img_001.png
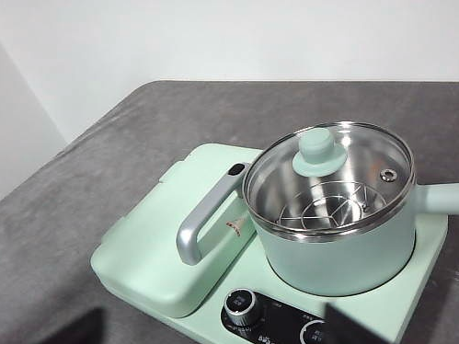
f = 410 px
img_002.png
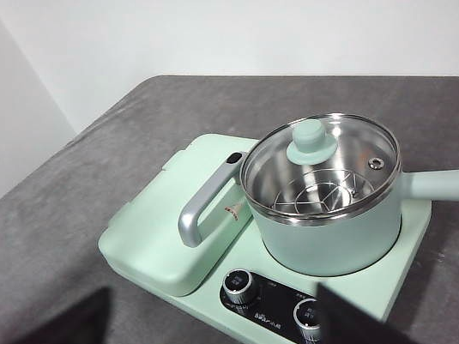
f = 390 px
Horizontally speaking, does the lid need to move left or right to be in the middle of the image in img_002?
left

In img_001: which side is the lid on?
right

